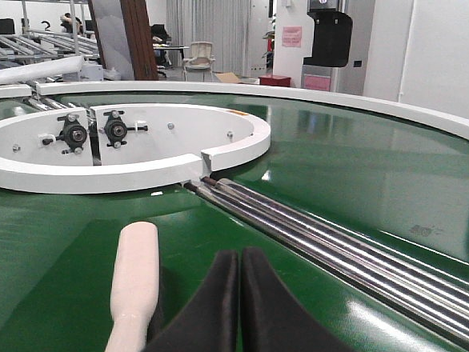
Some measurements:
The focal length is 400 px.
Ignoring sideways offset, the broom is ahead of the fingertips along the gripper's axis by 0.175 m.
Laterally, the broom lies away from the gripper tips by 0.084 m to the left.
